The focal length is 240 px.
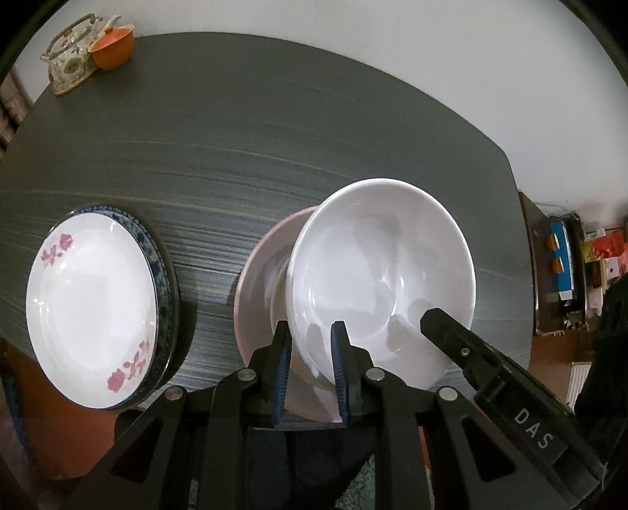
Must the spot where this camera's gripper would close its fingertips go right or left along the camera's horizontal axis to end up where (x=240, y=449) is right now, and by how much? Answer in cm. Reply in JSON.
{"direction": "left", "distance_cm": 1.7}

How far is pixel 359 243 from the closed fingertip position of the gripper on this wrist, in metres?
0.06

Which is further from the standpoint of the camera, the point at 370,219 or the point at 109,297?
the point at 109,297

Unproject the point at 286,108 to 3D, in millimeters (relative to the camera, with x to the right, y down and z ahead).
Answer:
(-31, -196, 260)

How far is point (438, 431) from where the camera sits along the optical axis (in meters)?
0.05

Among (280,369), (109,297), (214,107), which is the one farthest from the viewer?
(214,107)

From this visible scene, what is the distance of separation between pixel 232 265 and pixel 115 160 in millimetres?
192

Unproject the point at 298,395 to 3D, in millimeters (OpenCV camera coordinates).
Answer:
(-9, 91, 150)

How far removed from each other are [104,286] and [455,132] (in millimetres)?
595

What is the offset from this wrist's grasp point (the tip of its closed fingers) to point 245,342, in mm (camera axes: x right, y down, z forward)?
(-42, 16, 17)

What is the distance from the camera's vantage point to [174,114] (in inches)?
8.56

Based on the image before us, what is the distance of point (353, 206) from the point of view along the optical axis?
131 mm

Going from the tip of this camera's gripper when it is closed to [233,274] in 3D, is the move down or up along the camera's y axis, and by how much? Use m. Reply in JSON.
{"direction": "up", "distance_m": 0.025}

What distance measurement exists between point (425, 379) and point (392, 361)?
0.03 metres

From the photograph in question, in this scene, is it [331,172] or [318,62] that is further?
[318,62]

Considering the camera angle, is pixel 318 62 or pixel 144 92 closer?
pixel 144 92

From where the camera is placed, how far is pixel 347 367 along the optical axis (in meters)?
0.08

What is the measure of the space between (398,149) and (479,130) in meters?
0.35

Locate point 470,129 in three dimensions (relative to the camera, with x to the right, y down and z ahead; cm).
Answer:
(36.4, -30.6, 40.0)

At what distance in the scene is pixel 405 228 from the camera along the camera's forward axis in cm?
14.6

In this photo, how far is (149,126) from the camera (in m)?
0.21

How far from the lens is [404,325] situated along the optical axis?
0.15 metres

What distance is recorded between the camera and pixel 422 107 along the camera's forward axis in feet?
1.15

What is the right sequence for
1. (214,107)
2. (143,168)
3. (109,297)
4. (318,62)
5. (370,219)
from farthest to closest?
(318,62) > (214,107) > (143,168) > (109,297) > (370,219)

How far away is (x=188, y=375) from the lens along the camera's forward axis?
17.8 centimetres

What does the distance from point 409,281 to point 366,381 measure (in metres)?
0.10

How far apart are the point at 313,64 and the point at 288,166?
22.5 cm
